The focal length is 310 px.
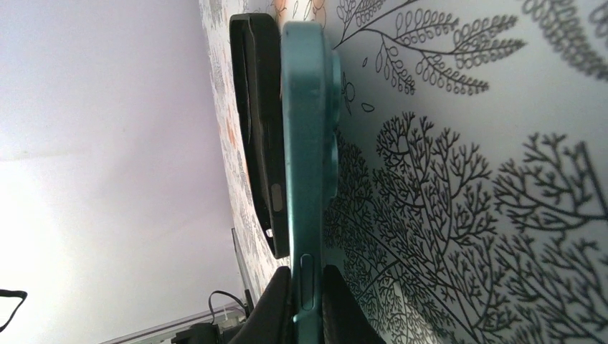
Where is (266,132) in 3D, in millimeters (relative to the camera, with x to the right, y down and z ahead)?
(-21, -23, 167)

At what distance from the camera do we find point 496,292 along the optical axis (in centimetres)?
5.7

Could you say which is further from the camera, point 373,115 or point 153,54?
point 153,54

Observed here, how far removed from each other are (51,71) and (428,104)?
28.45 inches

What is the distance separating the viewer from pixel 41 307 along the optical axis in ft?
2.442

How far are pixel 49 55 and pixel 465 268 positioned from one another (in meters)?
0.735

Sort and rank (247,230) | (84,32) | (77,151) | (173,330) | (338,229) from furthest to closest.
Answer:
(173,330)
(77,151)
(84,32)
(247,230)
(338,229)

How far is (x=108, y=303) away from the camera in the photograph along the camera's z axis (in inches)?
31.90

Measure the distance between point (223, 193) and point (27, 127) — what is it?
0.407m

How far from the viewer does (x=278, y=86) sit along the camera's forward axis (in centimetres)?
15.5

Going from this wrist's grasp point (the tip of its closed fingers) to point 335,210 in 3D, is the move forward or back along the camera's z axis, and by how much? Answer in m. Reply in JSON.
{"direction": "forward", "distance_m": 0.028}

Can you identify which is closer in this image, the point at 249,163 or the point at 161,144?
the point at 249,163

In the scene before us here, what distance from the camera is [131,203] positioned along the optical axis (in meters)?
0.718

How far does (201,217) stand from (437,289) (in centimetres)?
79.2

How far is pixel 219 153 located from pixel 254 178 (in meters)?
0.526

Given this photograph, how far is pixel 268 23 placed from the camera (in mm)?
146

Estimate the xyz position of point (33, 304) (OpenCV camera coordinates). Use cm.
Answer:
(-65.4, 31.1, 73.4)

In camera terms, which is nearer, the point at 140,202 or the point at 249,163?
the point at 249,163

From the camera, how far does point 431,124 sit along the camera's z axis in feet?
0.212

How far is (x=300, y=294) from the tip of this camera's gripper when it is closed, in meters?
0.023

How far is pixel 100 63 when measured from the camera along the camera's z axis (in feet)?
1.914

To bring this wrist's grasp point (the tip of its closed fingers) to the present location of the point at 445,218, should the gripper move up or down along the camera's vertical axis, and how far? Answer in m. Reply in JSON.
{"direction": "up", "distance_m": 0.024}

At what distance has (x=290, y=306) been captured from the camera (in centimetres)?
7.5

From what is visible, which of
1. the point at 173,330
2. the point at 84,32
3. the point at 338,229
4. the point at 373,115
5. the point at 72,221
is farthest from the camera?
the point at 173,330

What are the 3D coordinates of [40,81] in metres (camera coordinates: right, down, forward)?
(-0.489, -0.172, 0.562)

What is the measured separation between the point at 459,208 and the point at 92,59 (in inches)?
27.93

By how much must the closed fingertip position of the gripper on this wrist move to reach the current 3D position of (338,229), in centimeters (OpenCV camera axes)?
(1.2, -1.2, 2.9)
